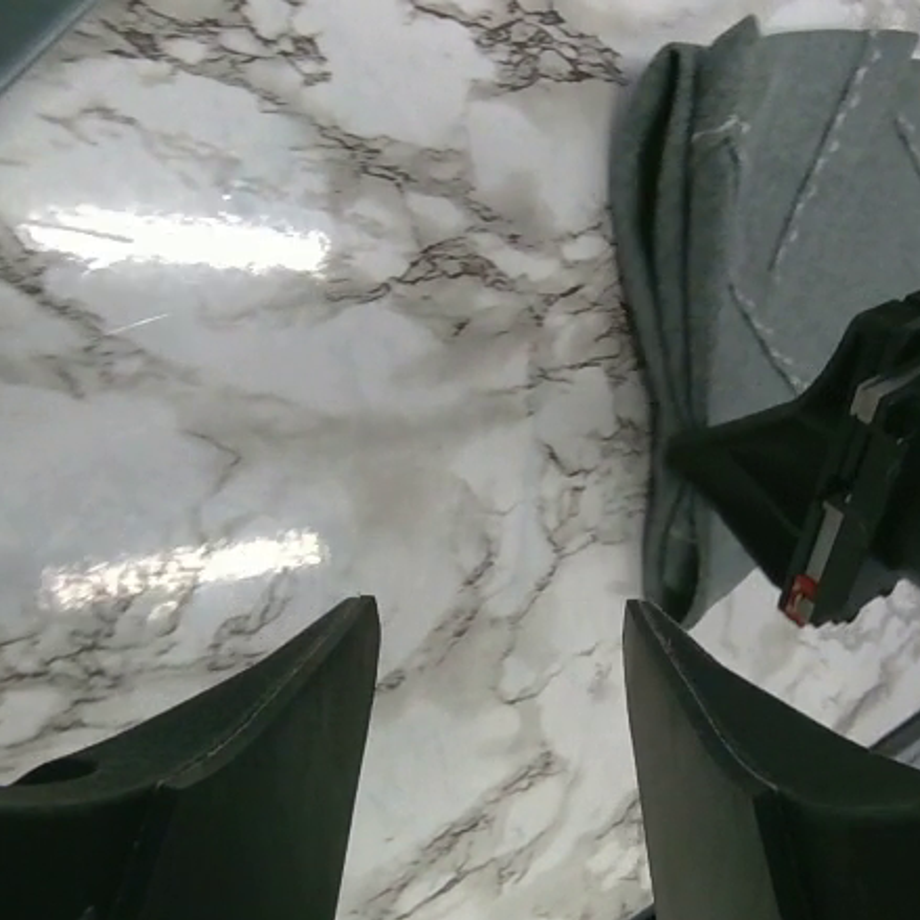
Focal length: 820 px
### Estimate the left/right move needed to align the gripper with the dark grey napkin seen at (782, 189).
right: 12.1 cm

### How far ahead of the fingertips is the dark grey napkin, measured along the gripper's pointing direction?
27.2 cm

